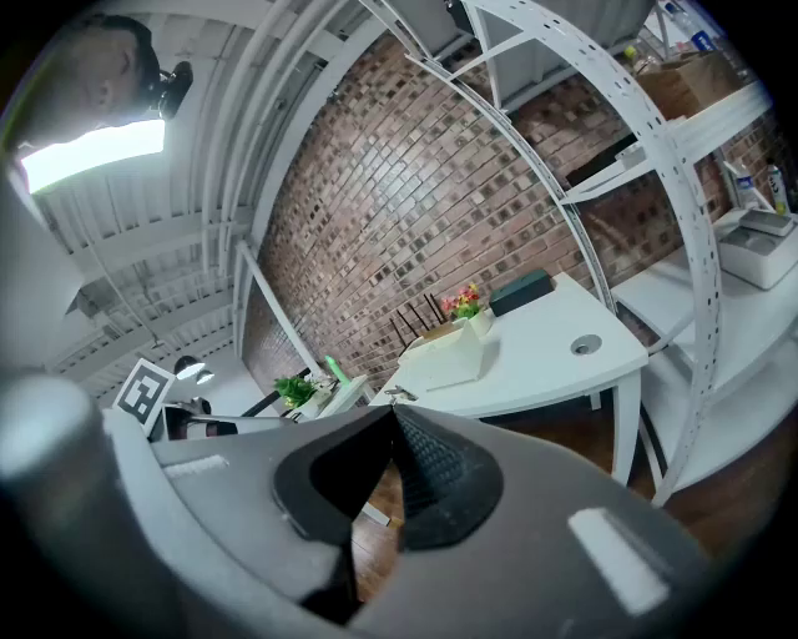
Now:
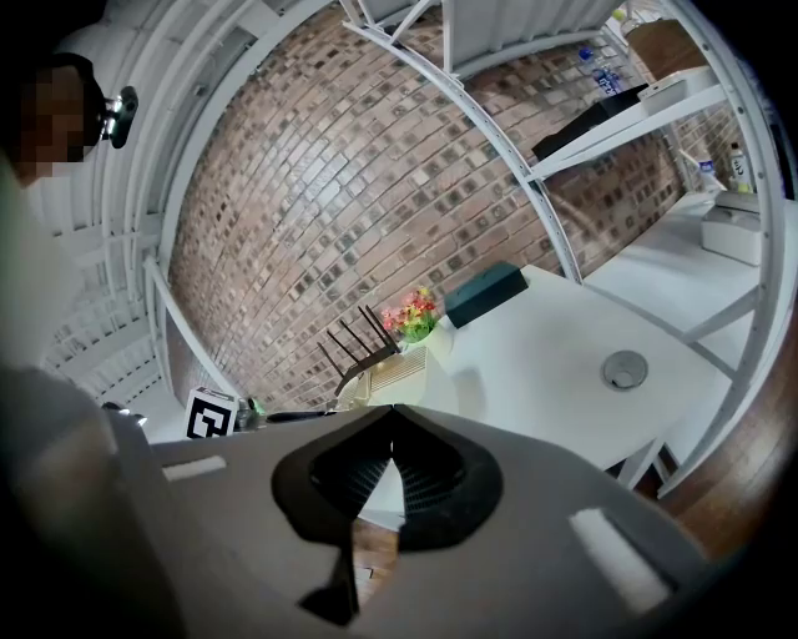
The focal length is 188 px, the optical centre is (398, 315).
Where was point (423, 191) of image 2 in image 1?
[479, 209]
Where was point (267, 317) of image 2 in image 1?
[348, 297]
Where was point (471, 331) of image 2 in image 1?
[506, 319]
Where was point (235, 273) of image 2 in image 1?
[324, 261]
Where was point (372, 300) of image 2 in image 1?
[434, 290]
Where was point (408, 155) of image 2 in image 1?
[468, 179]
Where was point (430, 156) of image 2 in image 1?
[486, 181]
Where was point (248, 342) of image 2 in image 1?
[328, 316]
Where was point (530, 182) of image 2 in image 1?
[564, 205]
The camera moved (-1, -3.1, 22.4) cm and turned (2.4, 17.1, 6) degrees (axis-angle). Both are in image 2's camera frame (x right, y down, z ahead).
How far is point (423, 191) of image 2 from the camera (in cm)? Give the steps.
Match in image 1: (479, 209)
Lens distortion: too large to triangulate
Depth ≈ 54.1 cm
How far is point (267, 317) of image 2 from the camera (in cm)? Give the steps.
Match in image 1: (348, 297)
Lens distortion: too large to triangulate
Depth ≈ 88.5 cm
